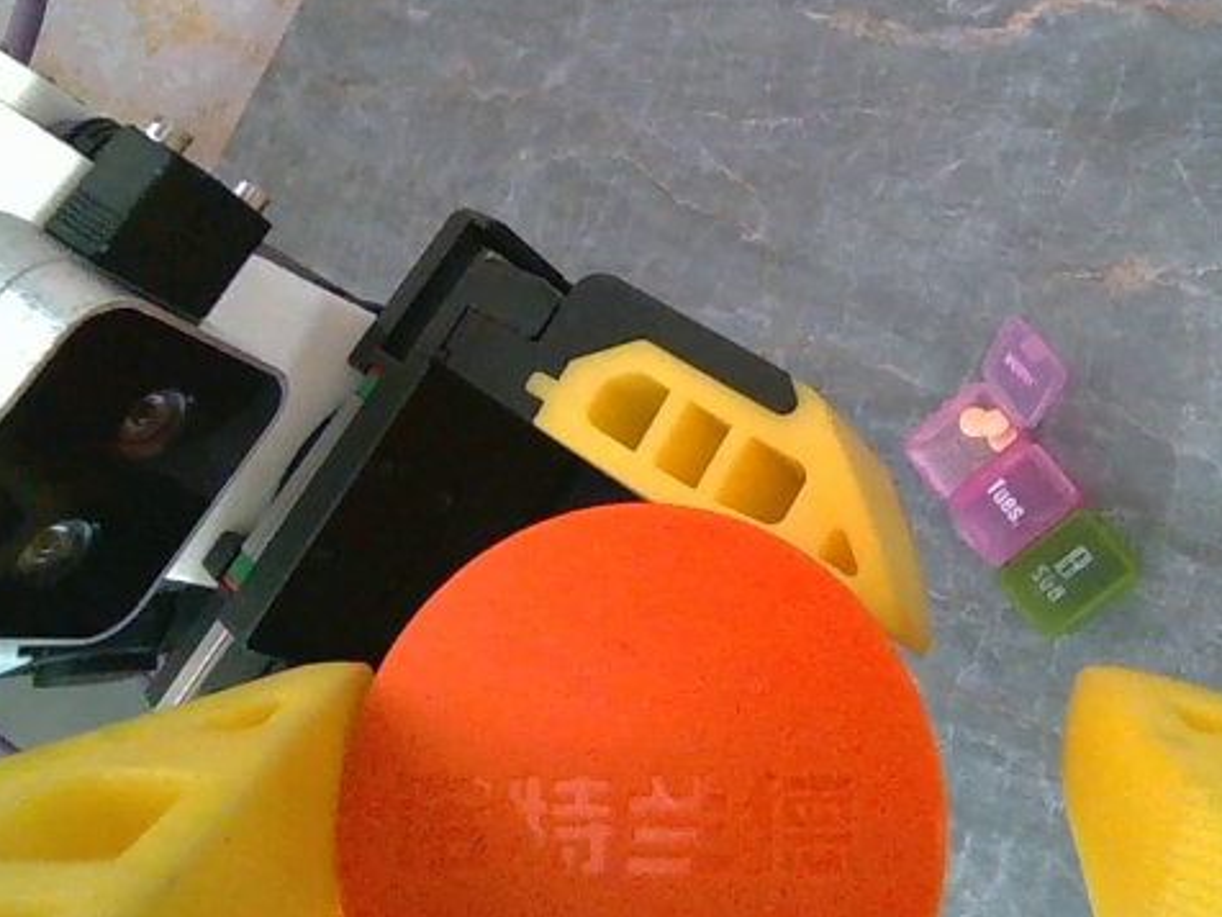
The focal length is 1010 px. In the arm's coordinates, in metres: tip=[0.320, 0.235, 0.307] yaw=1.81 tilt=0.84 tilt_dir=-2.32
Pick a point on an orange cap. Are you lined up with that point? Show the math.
Orange cap: at (637, 743)
Where the gripper would land if lowered vertically: (728, 713)
Offset right in the image ≈ 0.001 m
Offset up in the image ≈ -0.001 m
Image right, in the arm's axes = (cos(yaw), sin(yaw)) = (cos(1.81), sin(1.81)) = (-0.237, 0.972)
Image up, in the arm's axes = (-sin(yaw), cos(yaw)) = (-0.972, -0.237)
Move = offset right × image right + offset up × image up = 0.001 × (-0.237, 0.972) + (-0.001) × (-0.972, -0.237) = (0.001, 0.001) m
Goal = tip + move = (0.320, 0.235) + (0.001, 0.001) = (0.321, 0.236) m
Length of the move = √(0.001² + 0.001²) = 0.001 m
Lined up (within 0.02 m)? 0.001 < 0.02, so yes
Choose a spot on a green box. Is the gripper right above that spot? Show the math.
Green box: at (1066, 568)
Where the gripper would land if lowered vertically: (728, 713)
Offset right in the image ≈ -0.029 m (measured parallel to the ground, though from here the point appears right of the landing spot)
Offset up in the image ≈ 0.010 m
Image right, in the arm's axes = (cos(yaw), sin(yaw)) = (cos(1.81), sin(1.81)) = (-0.237, 0.972)
Image up, in the arm's axes = (-sin(yaw), cos(yaw)) = (-0.972, -0.237)
Move = offset right × image right + offset up × image up = -0.029 × (-0.237, 0.972) + 0.010 × (-0.972, -0.237) = (-0.003, -0.031) m
Goal = tip + move = (0.320, 0.235) + (-0.003, -0.031) = (0.317, 0.204) m
Length of the move = √((-0.003)² + (-0.031)²) = 0.031 m
Lined up (within 0.02 m)? 0.031 ≥ 0.02, so no
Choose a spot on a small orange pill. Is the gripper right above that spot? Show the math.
Small orange pill: at (981, 425)
Where the gripper would land if lowered vertically: (728, 713)
Offset right in the image ≈ -0.058 m (measured parallel to the ground, though from here the point appears right of the landing spot)
Offset up in the image ≈ 0.062 m
Image right, in the arm's axes = (cos(yaw), sin(yaw)) = (cos(1.81), sin(1.81)) = (-0.237, 0.972)
Image up, in the arm's axes = (-sin(yaw), cos(yaw)) = (-0.972, -0.237)
Move = offset right × image right + offset up × image up = -0.058 × (-0.237, 0.972) + 0.062 × (-0.972, -0.237) = (-0.047, -0.071) m
Goal = tip + move = (0.320, 0.235) + (-0.047, -0.071) = (0.273, 0.164) m
Length of the move = √((-0.047)² + (-0.071)²) = 0.085 m
Lined up (within 0.02 m)? 0.085 ≥ 0.02, so no
